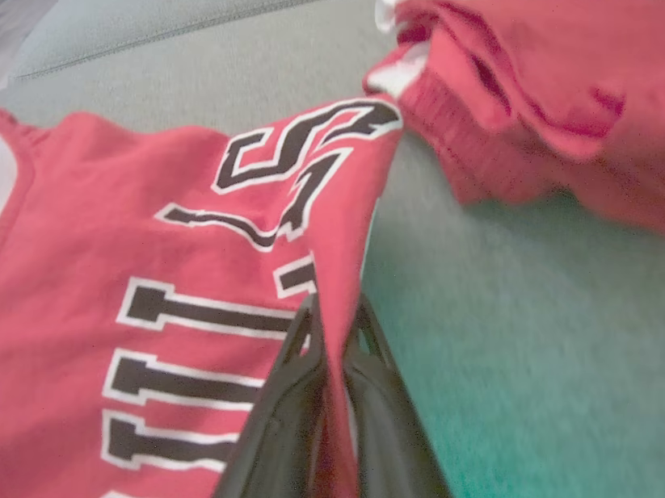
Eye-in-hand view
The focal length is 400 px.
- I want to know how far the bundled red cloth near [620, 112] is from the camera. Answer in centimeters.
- about 9.9 cm
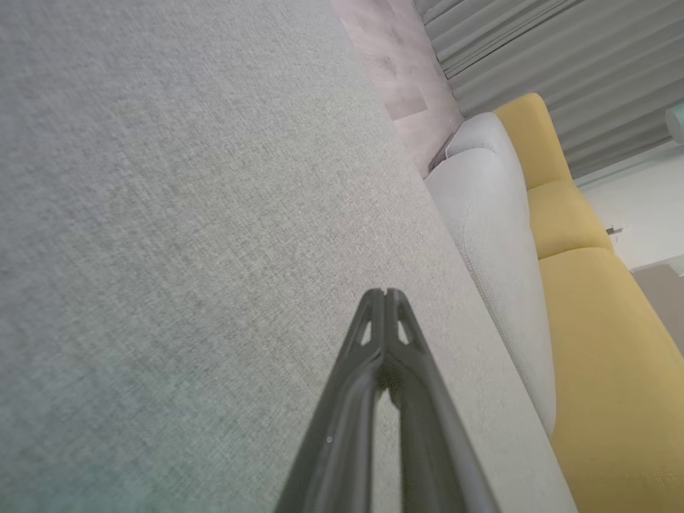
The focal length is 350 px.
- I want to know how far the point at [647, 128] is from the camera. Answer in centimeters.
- about 271.7 cm
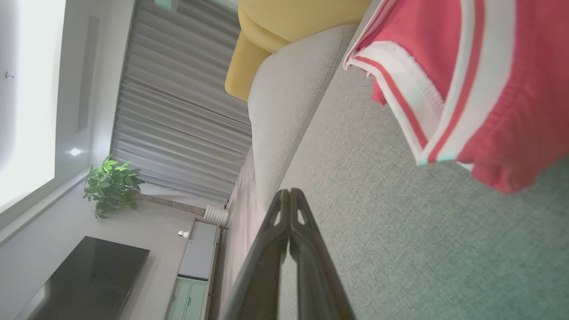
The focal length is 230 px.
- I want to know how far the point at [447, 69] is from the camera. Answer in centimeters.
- about 10.4 cm
